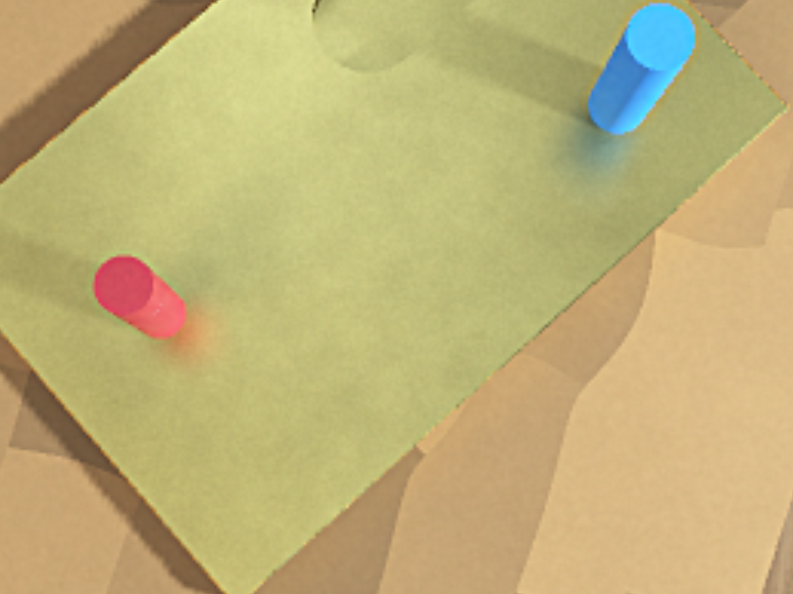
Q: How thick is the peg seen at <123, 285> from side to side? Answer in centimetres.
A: 1.1
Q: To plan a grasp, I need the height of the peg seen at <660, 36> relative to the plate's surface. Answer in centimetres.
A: 6.1
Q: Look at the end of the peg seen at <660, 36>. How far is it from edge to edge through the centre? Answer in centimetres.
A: 1.3
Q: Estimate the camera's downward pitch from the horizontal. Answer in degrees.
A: 84
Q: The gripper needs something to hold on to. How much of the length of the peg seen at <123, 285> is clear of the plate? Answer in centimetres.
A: 5.7
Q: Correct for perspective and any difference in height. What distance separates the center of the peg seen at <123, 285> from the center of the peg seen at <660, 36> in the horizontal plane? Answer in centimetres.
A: 11.4
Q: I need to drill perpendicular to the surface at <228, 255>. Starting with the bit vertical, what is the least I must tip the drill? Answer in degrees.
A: 0
